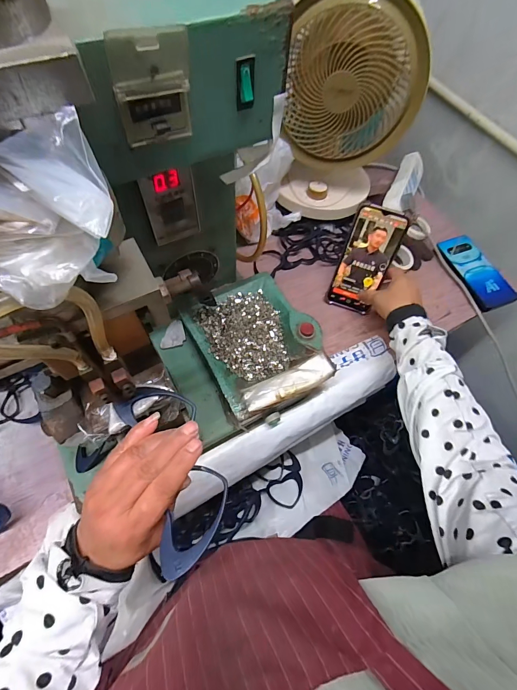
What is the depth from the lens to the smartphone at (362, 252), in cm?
52.0
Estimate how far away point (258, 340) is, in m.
0.449
